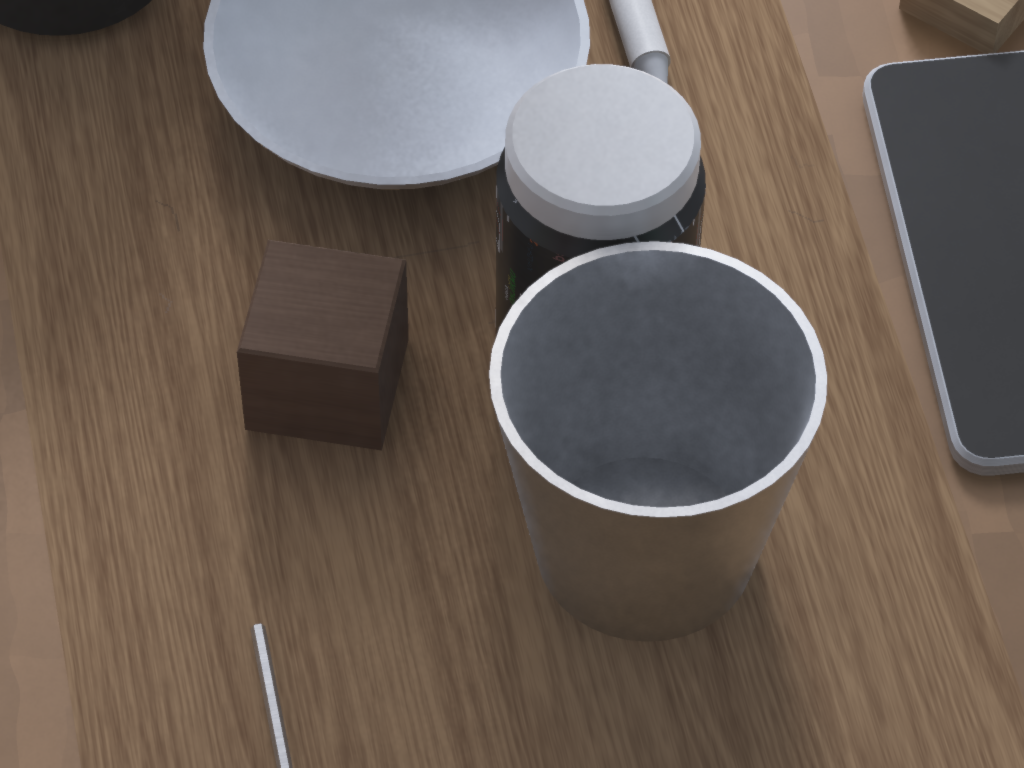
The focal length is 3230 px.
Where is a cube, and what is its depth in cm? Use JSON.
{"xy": [324, 344], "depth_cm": 94.1}
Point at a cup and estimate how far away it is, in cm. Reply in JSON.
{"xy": [654, 426], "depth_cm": 95.5}
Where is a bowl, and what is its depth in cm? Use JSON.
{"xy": [387, 80], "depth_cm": 104.9}
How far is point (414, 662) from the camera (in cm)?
92.9
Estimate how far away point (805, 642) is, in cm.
93.3
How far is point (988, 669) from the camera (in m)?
0.929
